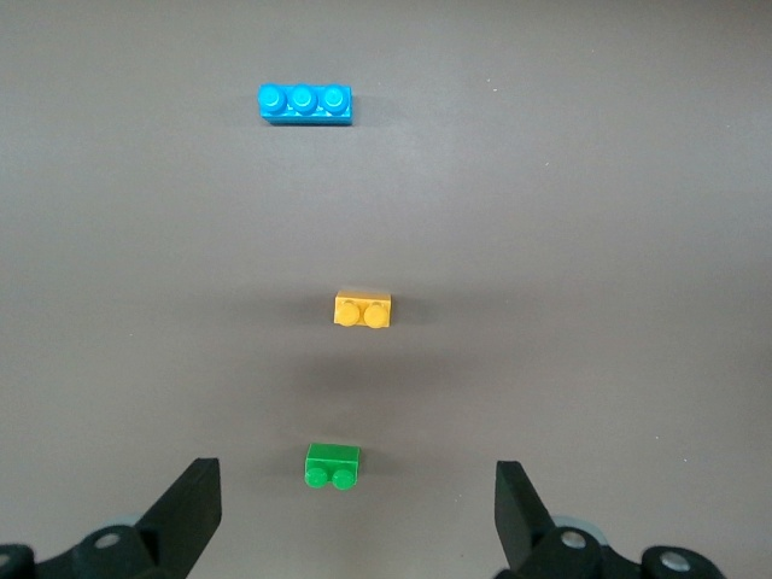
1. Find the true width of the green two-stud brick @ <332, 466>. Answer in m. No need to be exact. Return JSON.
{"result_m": 0.07}
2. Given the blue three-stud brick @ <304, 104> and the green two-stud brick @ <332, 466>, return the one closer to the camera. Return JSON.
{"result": "blue three-stud brick"}
